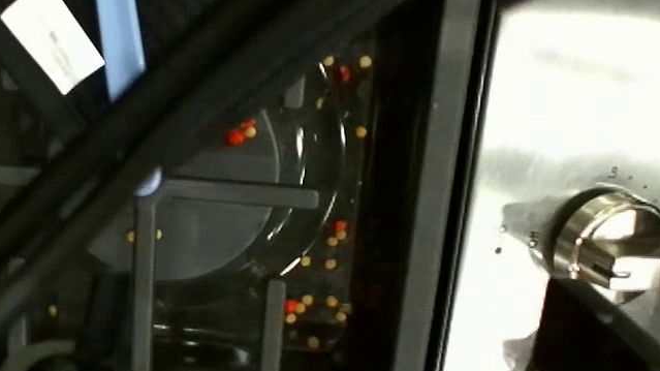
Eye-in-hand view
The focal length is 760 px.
Query: Which would the camera see as farther away: the surface at (504, 260) or the surface at (460, 35)?
Result: The surface at (504, 260)
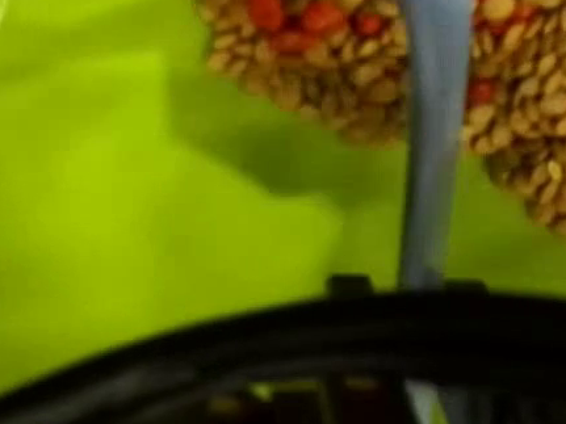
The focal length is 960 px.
Query: Which would the camera see as farther away: the surface at (537, 240) or the surface at (11, 201)?
Result: The surface at (537, 240)
